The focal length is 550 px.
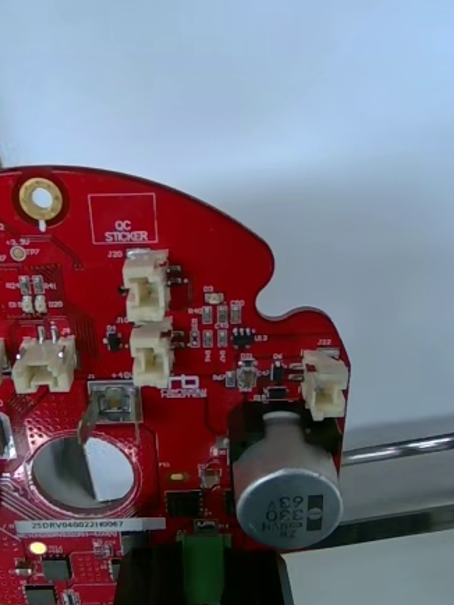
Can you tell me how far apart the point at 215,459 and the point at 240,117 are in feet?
0.358

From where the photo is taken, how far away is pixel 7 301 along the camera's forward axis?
9.2 cm

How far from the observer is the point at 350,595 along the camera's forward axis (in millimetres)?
256

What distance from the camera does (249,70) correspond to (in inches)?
6.48

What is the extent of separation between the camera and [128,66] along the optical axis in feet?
0.528

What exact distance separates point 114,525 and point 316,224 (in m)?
0.116

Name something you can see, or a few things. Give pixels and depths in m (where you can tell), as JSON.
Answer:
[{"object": "green connector", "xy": [204, 586]}, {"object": "red circuit board", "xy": [110, 335], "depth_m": 0.095}]

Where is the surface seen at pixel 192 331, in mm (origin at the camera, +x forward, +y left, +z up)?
(95, 6, -5)

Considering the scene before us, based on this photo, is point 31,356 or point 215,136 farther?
point 215,136

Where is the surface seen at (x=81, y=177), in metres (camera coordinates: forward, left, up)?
(0.085, 0.023, 0.020)

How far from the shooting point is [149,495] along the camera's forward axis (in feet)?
0.350

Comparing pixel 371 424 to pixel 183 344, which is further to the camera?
pixel 371 424

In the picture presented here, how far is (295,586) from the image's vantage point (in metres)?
0.250

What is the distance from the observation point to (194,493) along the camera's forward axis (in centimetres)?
10.6

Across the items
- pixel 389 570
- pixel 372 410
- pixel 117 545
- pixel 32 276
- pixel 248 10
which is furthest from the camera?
pixel 389 570

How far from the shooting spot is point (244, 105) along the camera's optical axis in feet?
0.552

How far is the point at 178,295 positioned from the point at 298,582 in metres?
0.207

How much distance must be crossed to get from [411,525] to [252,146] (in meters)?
0.145
